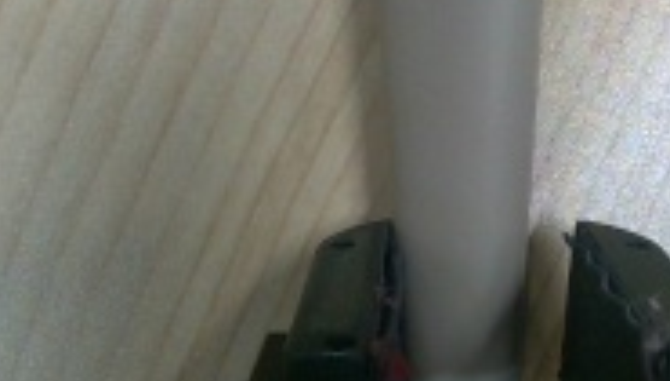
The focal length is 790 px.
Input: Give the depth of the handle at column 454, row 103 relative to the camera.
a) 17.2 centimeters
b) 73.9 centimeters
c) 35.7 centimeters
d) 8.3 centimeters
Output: d
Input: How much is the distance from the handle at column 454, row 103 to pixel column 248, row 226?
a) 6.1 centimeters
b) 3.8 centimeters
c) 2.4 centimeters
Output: b
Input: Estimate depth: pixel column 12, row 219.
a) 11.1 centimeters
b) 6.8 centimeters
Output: a
